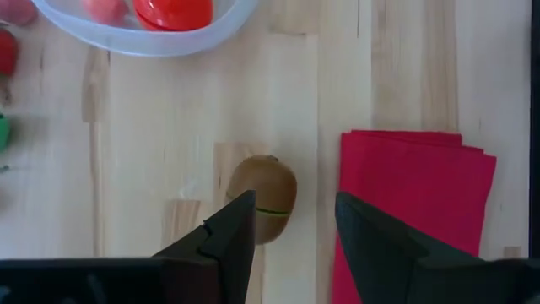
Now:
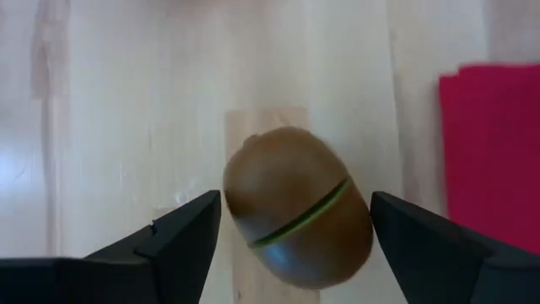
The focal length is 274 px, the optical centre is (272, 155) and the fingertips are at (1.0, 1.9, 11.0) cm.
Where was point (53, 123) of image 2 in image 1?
[97, 140]
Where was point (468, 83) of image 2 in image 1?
[355, 140]
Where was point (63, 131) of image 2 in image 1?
[105, 145]
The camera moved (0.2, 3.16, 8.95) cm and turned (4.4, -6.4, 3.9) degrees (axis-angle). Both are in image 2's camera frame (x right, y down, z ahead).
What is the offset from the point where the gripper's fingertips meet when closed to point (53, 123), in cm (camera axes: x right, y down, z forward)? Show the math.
Match in image 1: (97, 140)
Lens distortion: small
Without the rotation = (97, 140) rotated by (-4.4, 6.4, -3.9) degrees = (137, 172)
Disparity in x = 137 - 53 = 84 px
Pixels from centre = 137 - 272 = -135 px
Depth = (focal length × move right - pixels from centre × move ahead) / disparity = (274 × 0.2 - (-135) × 8.95) / 84 = (54.8 - (-1208.25)) / 84 = 1263.05 / 84 = 15.0 cm
Right of the camera = (x - centre x) × depth / focal length = (53 - 272) × 15.0 / 274 = -12.0 cm
Down from the camera = (y - centre y) × depth / focal length = (123 - 155) × 15.0 / 274 = -1.8 cm
Offset = (right, down, depth) - fingertips = (-12.0, -1.8, 15.0) - (1.0, 1.9, 11.0) = (-13.0, -3.7, 4.0) cm
If I closed now, would that point be between the fingertips? no
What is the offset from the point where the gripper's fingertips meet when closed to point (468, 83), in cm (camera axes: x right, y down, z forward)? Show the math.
Match in image 1: (355, 140)
Lens distortion: small
Without the rotation = (355, 140) rotated by (-4.4, 6.4, -3.9) degrees = (389, 154)
Disparity in x = 389 - 468 = -79 px
Pixels from centre = 389 - 272 = 117 px
Depth = (focal length × move right - pixels from centre × move ahead) / disparity = (274 × 0.2 - 117 × 8.95) / (-79) = (54.8 - 1047.15) / (-79) = -992.35 / (-79) = 12.6 cm
Right of the camera = (x - centre x) × depth / focal length = (468 - 272) × 12.6 / 274 = 9.0 cm
Down from the camera = (y - centre y) × depth / focal length = (83 - 155) × 12.6 / 274 = -3.3 cm
Offset = (right, down, depth) - fingertips = (9.0, -3.3, 12.6) - (1.0, 1.9, 11.0) = (8.0, -5.2, 1.6) cm
If I closed now, would that point be between the fingertips? no
